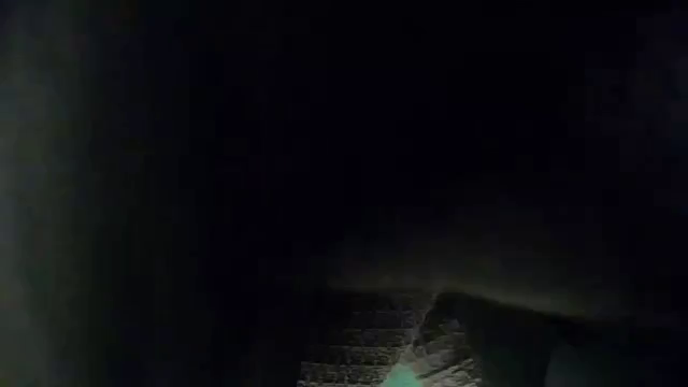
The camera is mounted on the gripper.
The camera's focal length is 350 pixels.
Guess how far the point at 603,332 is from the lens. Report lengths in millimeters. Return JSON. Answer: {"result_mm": 48}
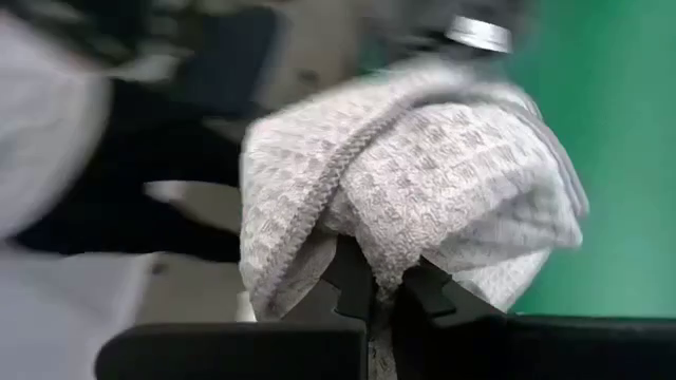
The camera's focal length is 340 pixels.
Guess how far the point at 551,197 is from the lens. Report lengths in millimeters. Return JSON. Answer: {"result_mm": 106}
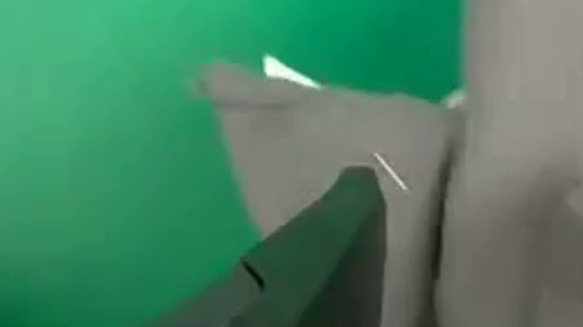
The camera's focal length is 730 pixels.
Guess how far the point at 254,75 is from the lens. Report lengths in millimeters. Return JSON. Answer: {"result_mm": 223}
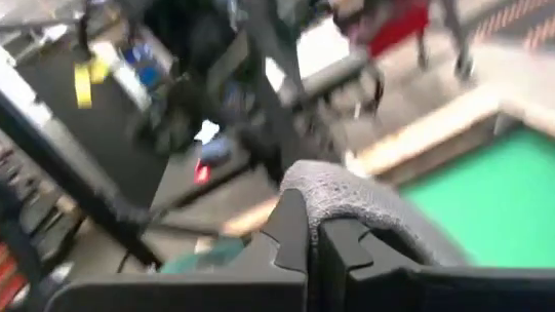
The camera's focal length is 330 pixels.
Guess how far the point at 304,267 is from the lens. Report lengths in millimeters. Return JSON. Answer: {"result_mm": 62}
